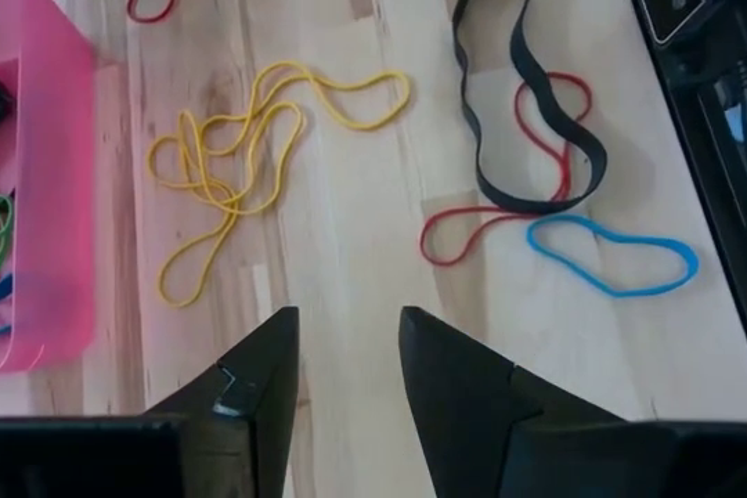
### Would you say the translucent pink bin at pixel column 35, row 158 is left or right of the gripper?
left

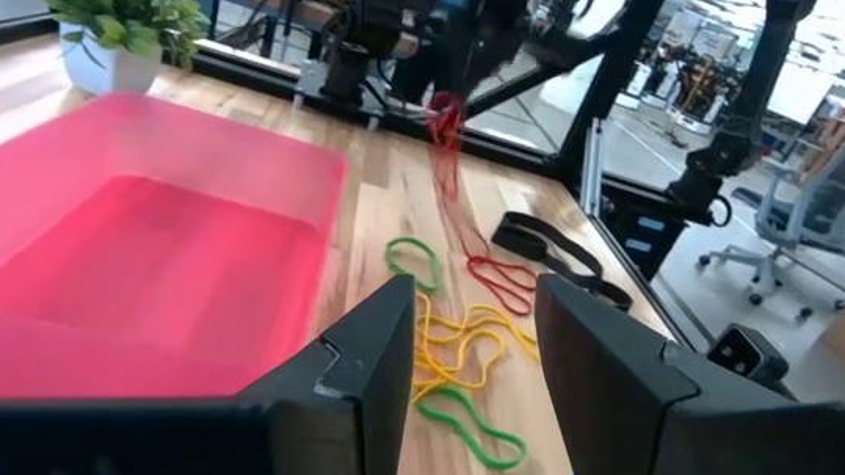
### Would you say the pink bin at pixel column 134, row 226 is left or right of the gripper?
left

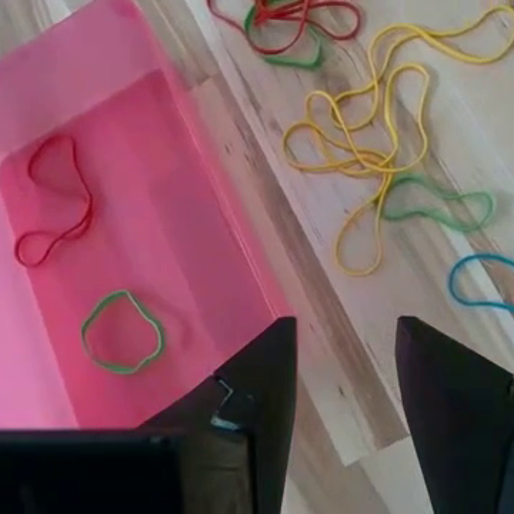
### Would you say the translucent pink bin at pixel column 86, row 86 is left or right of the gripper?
left

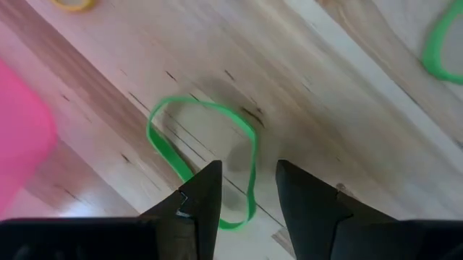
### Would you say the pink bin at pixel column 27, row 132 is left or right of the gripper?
left

